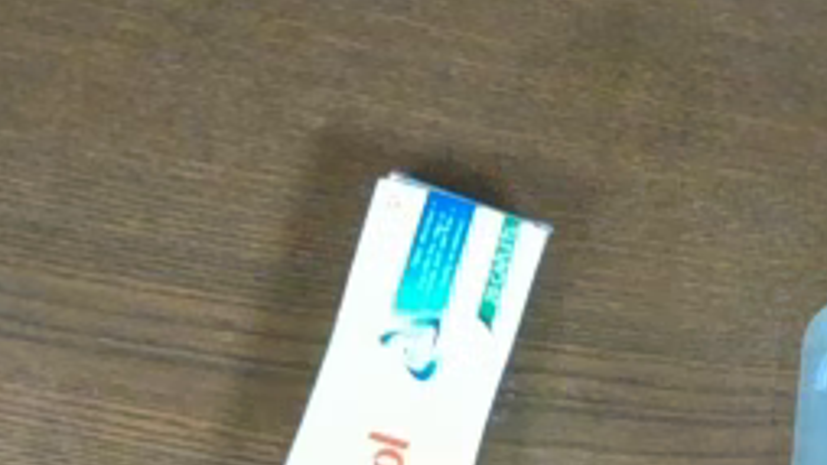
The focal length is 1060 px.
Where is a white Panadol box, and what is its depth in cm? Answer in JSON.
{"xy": [395, 421], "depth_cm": 28.1}
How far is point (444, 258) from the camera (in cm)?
29.4
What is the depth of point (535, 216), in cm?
33.3
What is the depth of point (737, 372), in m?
0.328
